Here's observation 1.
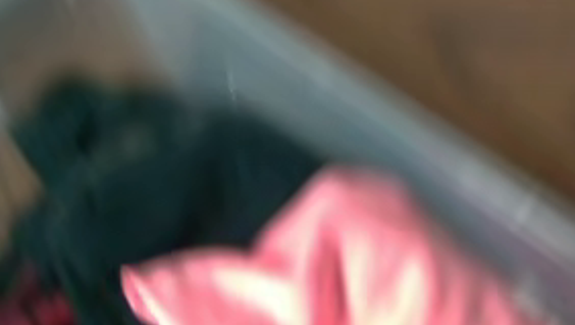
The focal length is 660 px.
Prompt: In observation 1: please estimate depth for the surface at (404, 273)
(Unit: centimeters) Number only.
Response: 21.3

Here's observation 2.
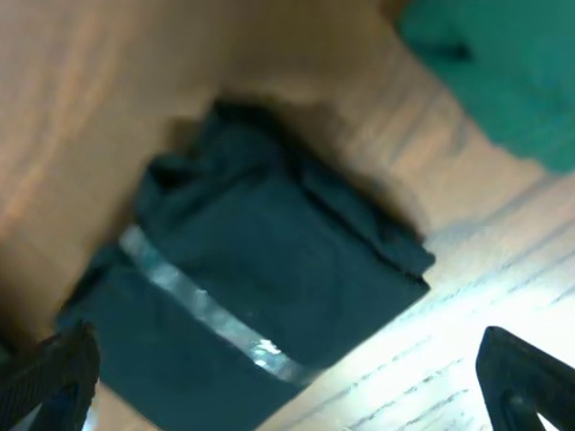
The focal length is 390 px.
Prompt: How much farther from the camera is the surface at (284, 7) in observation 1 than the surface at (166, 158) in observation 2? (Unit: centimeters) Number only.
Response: 23.7

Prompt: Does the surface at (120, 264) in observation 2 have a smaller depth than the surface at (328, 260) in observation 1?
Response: Yes.

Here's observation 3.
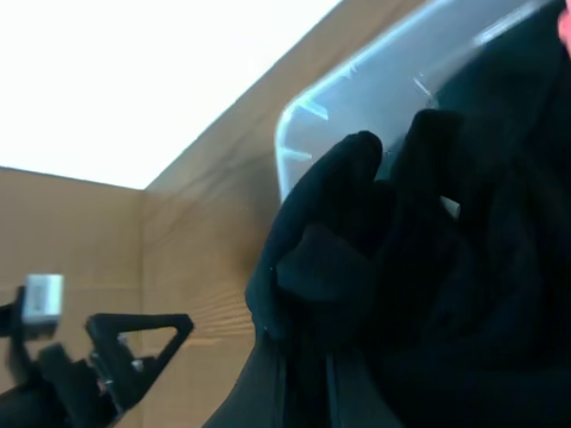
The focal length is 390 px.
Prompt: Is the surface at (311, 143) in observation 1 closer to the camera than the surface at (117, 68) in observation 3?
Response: Yes.

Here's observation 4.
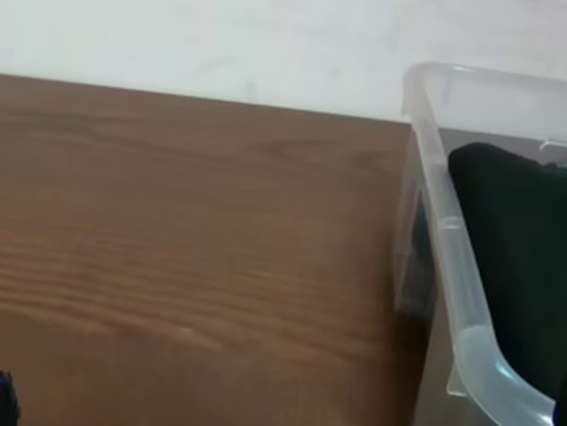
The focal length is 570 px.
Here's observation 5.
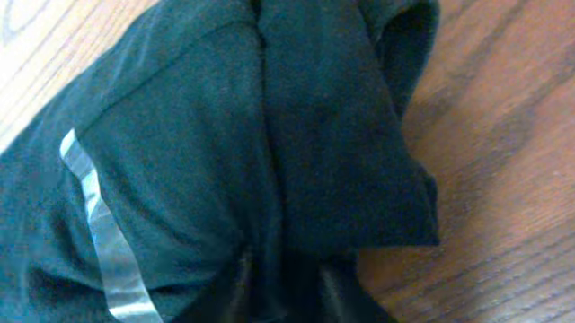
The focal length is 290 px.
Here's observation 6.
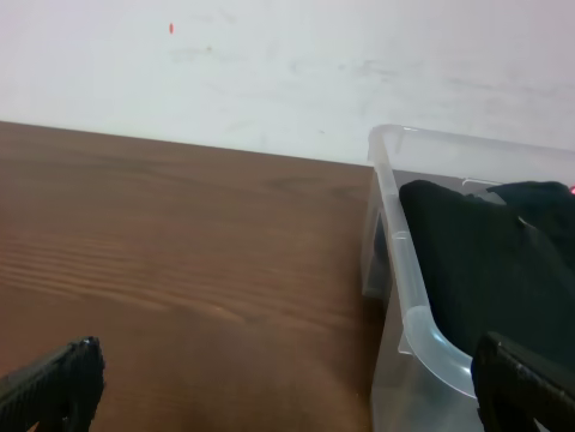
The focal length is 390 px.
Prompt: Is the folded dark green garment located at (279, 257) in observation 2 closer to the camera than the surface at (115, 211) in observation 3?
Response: Yes.

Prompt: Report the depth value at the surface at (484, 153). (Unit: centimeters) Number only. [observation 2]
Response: 18.9

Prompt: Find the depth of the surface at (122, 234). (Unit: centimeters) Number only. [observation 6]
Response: 39.9

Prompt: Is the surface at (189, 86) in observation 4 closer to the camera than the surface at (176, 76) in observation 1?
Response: No.

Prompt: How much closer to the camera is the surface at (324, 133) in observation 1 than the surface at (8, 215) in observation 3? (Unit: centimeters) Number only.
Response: 45.3

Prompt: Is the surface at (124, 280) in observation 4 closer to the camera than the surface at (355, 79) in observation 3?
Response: No.

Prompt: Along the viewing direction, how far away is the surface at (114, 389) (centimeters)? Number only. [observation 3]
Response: 25.1

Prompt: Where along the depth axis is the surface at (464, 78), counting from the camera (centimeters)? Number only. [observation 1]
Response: 38.6

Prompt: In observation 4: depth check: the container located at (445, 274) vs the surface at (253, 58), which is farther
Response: surface at (253, 58)

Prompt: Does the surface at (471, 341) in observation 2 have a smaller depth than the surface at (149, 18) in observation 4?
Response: Yes.

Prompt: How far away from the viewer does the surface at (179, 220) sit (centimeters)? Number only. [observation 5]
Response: 8.8

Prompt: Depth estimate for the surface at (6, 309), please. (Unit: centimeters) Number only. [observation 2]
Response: 28.7

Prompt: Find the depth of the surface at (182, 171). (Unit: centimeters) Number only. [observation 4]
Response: 47.9

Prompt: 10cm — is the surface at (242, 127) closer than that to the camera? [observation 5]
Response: Yes.

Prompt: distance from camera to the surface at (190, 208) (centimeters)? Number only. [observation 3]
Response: 68.2

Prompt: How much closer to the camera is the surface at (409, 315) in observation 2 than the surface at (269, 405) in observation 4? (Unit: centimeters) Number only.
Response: 8.2

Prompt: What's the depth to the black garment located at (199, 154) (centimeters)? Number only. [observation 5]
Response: 8.5

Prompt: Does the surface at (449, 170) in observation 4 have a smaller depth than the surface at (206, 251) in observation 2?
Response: No.

